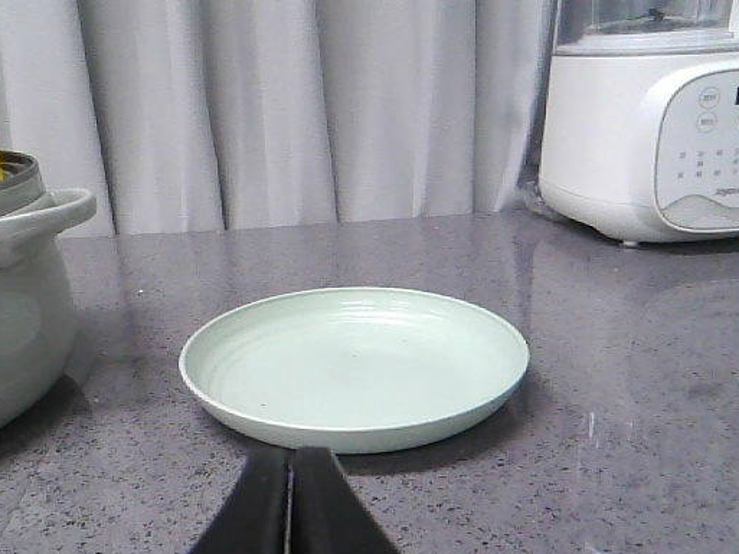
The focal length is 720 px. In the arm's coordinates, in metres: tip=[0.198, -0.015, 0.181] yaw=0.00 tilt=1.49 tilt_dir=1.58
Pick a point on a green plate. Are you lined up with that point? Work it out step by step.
Green plate: pixel (355, 361)
Going straight down, the gripper lands: below the picture
Offset right in the picture ~ 0.033 m
Offset up in the picture ~ 0.295 m
Picture right, in the arm's axes = (cos(yaw), sin(yaw)) = (cos(0.00), sin(0.00)) = (1.000, 0.000)
Picture up, in the arm's axes = (-sin(yaw), cos(yaw)) = (0.000, 1.000)
Move = offset right * picture right + offset up * picture up = 0.033 * (1.000, 0.000) + 0.295 * (0.000, 1.000) = (0.033, 0.295) m
Target = tip + move = (0.198, -0.015) + (0.033, 0.295) = (0.231, 0.280) m
Length of the move = sqrt(0.033**2 + 0.295**2) = 0.297 m
Lined up (within 0.02 m)? 0.297 >= 0.02, so no
